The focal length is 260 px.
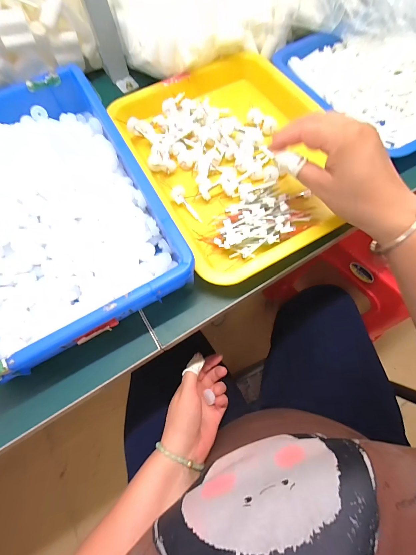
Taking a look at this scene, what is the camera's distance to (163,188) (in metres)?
0.337

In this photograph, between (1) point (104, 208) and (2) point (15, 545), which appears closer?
(1) point (104, 208)

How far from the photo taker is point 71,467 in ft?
2.862

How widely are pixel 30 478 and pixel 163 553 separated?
96.6 centimetres

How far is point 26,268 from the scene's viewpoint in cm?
29.4

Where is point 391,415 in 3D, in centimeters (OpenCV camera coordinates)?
(30.6, 23.0, 43.5)

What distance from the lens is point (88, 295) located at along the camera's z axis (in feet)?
0.910

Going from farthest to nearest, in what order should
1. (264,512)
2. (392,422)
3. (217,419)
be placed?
(392,422), (217,419), (264,512)

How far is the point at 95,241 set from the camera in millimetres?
299

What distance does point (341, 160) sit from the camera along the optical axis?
222 millimetres

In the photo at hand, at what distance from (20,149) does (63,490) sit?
1.028 metres

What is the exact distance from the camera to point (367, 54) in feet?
1.344

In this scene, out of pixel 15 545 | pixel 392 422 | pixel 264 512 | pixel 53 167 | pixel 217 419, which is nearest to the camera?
pixel 264 512

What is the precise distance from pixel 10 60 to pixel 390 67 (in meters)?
0.561

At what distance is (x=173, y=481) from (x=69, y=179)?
1.212 ft

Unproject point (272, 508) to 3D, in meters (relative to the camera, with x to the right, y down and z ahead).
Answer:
(0.052, 0.183, 0.208)

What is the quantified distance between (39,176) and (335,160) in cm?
32.2

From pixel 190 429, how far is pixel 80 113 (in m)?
0.466

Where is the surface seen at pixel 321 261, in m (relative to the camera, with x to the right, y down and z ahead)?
(0.309, -0.043, 0.713)

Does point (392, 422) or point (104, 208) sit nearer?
point (104, 208)

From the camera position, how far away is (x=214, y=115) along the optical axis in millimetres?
363

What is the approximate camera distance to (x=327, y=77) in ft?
1.318

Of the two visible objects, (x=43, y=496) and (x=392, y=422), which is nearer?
(x=392, y=422)
